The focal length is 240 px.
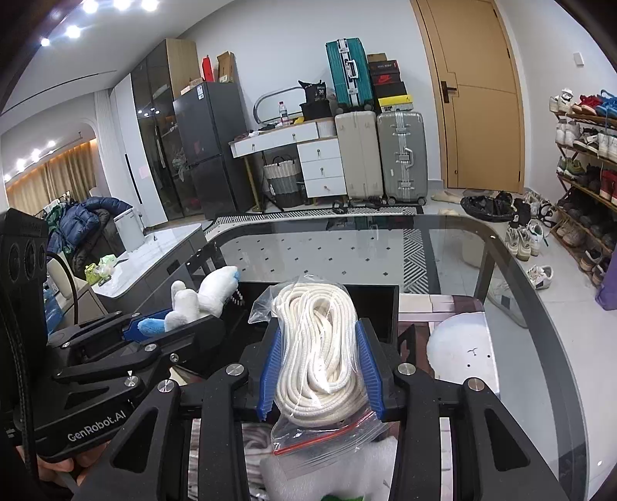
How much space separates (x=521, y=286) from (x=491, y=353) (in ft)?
0.528

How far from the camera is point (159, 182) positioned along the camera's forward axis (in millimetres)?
2398

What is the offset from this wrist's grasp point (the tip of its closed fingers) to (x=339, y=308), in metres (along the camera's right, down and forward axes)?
(0.010, -0.013, 0.005)

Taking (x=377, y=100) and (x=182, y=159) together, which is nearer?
(x=377, y=100)

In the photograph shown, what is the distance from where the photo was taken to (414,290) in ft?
1.068

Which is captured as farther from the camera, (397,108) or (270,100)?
(270,100)

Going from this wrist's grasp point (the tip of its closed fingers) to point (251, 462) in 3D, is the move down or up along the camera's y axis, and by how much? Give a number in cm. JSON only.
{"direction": "down", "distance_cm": 8.8}

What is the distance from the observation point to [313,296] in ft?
0.456

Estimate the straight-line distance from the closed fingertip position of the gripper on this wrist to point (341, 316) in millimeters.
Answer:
14

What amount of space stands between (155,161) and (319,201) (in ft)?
7.168

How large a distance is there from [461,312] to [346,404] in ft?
0.703

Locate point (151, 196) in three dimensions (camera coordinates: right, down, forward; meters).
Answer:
(-2.311, -0.966, 2.540)

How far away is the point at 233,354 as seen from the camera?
0.219 meters

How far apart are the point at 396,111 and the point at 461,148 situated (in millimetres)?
821

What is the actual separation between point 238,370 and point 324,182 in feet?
6.367

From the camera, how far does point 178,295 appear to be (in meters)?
0.128

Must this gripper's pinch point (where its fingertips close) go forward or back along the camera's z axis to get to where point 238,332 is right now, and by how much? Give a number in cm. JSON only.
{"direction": "forward", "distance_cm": 11.4}

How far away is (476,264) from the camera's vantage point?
0.355 meters

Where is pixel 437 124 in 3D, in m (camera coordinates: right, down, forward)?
(1.060, -1.289, 1.661)

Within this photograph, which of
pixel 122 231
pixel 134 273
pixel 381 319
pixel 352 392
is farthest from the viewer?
pixel 122 231

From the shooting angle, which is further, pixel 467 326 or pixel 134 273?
pixel 134 273

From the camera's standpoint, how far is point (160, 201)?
257.6 centimetres

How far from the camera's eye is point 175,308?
12.4 cm

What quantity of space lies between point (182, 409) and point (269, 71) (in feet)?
8.562

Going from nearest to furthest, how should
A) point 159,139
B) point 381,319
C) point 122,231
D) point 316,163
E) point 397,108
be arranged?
point 381,319, point 122,231, point 397,108, point 316,163, point 159,139

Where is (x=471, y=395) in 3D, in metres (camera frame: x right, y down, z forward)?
(0.052, 0.044, 0.060)

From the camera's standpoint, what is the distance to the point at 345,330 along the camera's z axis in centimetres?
12.5
